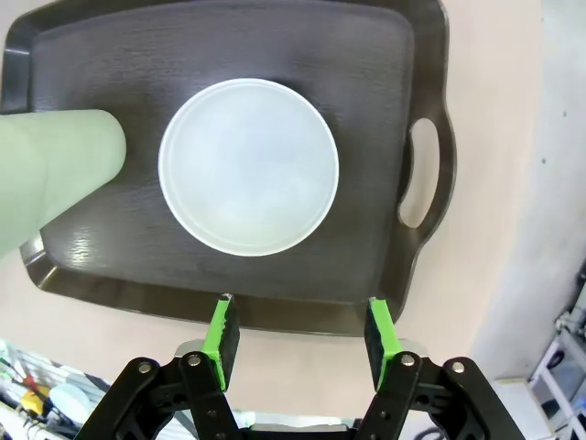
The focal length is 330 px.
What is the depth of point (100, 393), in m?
0.604
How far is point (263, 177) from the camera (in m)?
0.247
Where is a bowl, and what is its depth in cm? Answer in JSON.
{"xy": [248, 165], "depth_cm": 24.5}
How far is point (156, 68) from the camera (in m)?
0.227
